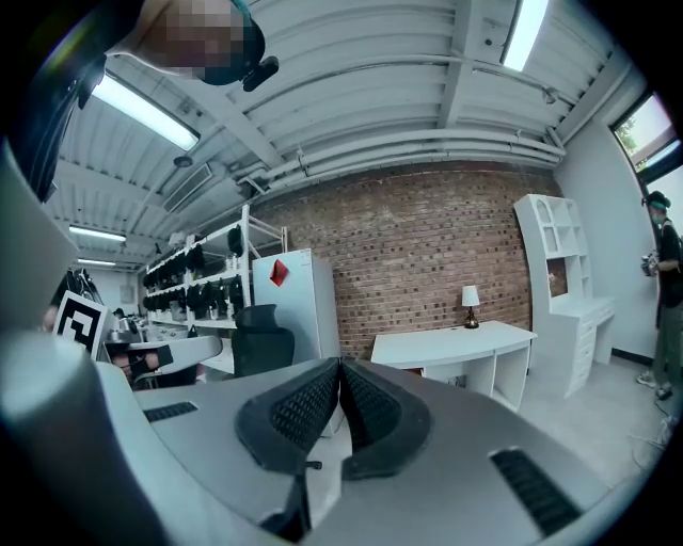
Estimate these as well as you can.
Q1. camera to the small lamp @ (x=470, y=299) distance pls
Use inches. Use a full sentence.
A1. The small lamp @ (x=470, y=299) lies at roughly 47.0 inches from the camera.

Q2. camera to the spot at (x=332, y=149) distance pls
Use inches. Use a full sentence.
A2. The spot at (x=332, y=149) lies at roughly 50.6 inches from the camera.

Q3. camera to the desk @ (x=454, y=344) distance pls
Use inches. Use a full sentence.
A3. The desk @ (x=454, y=344) lies at roughly 38.6 inches from the camera.

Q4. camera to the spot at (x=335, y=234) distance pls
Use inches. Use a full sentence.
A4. The spot at (x=335, y=234) lies at roughly 66.0 inches from the camera.

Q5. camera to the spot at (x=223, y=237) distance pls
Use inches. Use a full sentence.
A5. The spot at (x=223, y=237) lies at roughly 50.7 inches from the camera.

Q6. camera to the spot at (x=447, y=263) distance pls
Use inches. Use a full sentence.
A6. The spot at (x=447, y=263) lies at roughly 55.2 inches from the camera.

